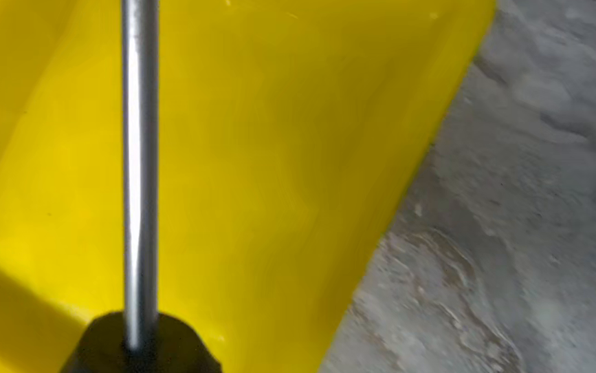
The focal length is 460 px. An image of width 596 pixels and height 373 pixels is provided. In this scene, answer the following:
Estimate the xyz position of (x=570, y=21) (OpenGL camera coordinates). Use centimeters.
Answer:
(11.8, 7.3, -26.2)

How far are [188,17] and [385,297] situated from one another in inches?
6.32

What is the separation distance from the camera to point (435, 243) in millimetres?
250

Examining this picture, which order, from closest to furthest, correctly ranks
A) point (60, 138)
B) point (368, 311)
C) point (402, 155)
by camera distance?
point (402, 155) < point (60, 138) < point (368, 311)

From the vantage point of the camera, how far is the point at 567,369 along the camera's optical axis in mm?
256

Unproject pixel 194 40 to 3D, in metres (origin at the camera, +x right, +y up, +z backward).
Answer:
(-0.053, 0.071, -0.232)

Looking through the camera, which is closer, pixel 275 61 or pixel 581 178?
pixel 275 61

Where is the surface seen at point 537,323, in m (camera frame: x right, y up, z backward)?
(0.098, -0.055, -0.255)

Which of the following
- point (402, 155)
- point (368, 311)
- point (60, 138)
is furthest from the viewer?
point (368, 311)

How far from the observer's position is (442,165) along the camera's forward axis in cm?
25.2

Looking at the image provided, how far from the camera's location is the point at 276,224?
9.26 inches

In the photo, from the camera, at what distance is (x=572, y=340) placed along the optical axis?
0.841ft

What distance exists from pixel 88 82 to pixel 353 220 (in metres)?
0.149

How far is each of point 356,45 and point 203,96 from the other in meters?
0.076

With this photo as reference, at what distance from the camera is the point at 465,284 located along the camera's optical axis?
25.1 cm

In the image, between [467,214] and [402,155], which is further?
[467,214]

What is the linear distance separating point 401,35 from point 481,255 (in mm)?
104

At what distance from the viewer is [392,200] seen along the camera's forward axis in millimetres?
170

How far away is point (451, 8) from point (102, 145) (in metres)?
0.160

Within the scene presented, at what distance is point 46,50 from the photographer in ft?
0.688

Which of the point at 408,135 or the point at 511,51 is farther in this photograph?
the point at 511,51

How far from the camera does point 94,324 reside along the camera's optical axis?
0.075m

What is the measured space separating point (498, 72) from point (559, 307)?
0.102 m
